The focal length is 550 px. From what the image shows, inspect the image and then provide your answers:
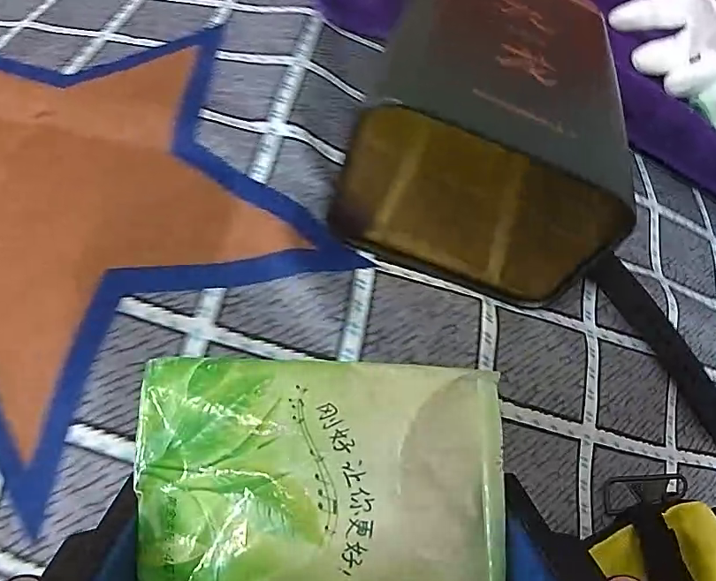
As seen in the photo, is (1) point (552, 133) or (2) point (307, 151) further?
(2) point (307, 151)

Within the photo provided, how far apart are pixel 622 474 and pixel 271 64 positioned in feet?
0.655

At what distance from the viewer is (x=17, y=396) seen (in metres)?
0.124

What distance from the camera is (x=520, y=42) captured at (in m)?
0.151

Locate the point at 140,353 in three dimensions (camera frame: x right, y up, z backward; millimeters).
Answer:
(-59, -17, -139)

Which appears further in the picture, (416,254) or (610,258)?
(610,258)

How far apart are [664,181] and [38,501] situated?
0.291 meters

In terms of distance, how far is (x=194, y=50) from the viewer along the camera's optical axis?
200 mm

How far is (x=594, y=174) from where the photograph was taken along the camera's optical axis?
130 mm

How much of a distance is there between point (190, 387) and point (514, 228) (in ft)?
0.322

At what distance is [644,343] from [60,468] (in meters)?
0.201

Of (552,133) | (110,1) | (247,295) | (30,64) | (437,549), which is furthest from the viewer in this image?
(110,1)

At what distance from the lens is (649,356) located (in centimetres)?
18.7

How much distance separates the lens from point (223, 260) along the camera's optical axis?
0.160m

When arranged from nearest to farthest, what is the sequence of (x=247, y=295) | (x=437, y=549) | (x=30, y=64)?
(x=437, y=549)
(x=247, y=295)
(x=30, y=64)

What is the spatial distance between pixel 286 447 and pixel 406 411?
0.024 meters

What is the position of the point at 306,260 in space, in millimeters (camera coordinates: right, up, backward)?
(-16, 9, -167)

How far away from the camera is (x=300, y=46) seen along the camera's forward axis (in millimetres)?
211

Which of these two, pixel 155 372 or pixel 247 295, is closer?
pixel 155 372

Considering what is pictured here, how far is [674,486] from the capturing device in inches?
6.45

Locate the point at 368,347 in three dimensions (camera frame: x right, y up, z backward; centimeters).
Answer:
(0.3, -1.7, -15.9)

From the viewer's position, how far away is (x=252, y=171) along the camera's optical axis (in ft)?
0.579

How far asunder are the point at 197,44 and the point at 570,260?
16.5 cm
